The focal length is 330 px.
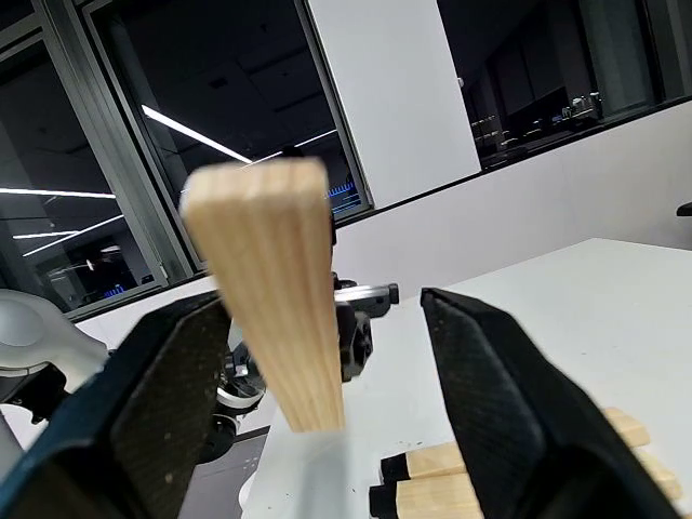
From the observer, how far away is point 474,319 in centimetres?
7.3

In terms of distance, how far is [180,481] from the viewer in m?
0.070

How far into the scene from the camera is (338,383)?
0.125 meters

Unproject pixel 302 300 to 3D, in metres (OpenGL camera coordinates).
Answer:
(-0.009, -0.006, -0.088)

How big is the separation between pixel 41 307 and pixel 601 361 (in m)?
0.589

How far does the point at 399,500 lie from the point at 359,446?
11.4 cm

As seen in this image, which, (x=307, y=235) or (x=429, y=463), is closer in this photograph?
(x=307, y=235)

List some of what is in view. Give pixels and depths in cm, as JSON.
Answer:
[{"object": "bar", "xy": [275, 291], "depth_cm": 8.4}]

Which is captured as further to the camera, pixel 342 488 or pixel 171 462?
pixel 342 488

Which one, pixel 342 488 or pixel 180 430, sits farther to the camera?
pixel 342 488

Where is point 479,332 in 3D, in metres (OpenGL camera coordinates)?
(0.030, -0.011, -0.070)

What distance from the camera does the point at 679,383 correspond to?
326mm

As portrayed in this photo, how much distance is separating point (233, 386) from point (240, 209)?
33.1 centimetres

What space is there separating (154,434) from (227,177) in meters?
0.052

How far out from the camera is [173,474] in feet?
0.221

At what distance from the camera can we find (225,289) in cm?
8.2

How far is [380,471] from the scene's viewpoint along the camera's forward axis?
36.4 cm

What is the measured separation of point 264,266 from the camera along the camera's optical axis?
0.256 feet
